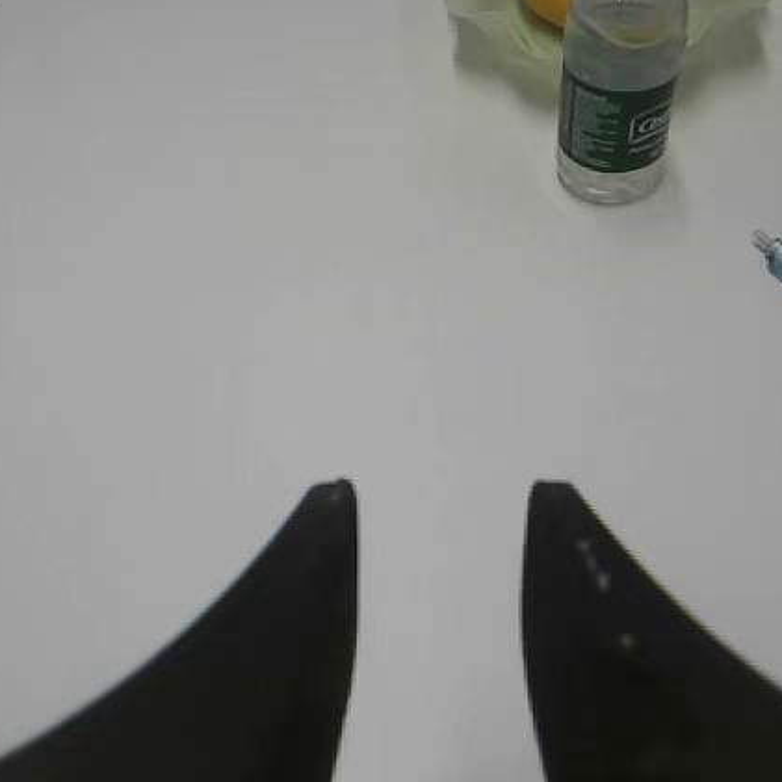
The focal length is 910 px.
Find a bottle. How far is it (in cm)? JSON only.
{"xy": [626, 25], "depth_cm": 42.7}
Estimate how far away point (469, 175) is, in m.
0.53
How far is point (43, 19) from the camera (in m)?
0.66
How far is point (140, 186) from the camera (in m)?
0.53
